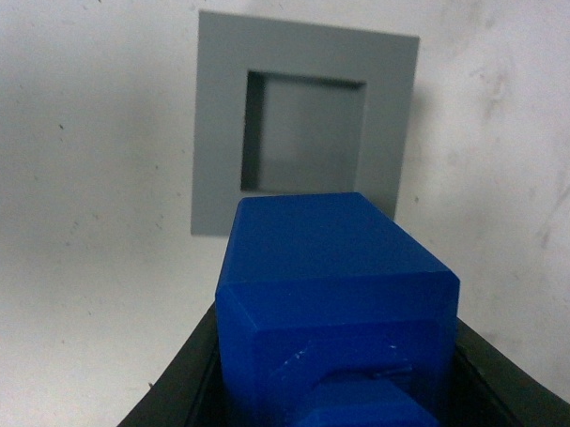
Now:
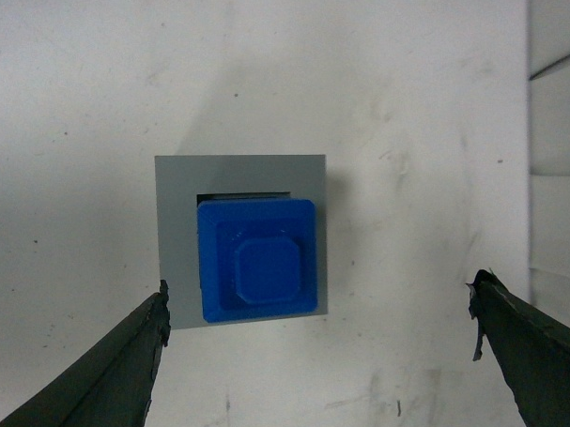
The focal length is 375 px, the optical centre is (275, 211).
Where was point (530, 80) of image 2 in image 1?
out of view
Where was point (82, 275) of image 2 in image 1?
[109, 171]
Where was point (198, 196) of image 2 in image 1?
[249, 75]
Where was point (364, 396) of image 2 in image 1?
hidden
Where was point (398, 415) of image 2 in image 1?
hidden
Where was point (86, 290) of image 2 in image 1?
[113, 189]
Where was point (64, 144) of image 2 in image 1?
[97, 13]
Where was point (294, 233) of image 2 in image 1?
moved
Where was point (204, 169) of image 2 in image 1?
[259, 38]
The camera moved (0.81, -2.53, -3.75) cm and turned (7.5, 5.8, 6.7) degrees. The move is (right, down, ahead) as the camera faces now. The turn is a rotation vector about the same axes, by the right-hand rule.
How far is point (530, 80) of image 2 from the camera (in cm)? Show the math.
Match in image 1: out of view, so can't triangulate
Estimated depth ≈ 31.8 cm
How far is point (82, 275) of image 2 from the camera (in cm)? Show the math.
Match in image 1: (109, 171)
Lens distortion: small
With the camera's turn undone = (109, 171) rotated by (-7.5, -5.8, -6.7) degrees = (61, 242)
Shift in y = 242 − 275 = -33 px
Pixels from centre = 242 − 211 = 31 px
Depth = (focal length × move down − pixels from centre × move ahead) / shift = (375 × (-2.53) − 31 × (-3.75)) / (-33) = (-948.75 − (-116.25)) / (-33) = -832.5 / (-33) = 25.2 cm
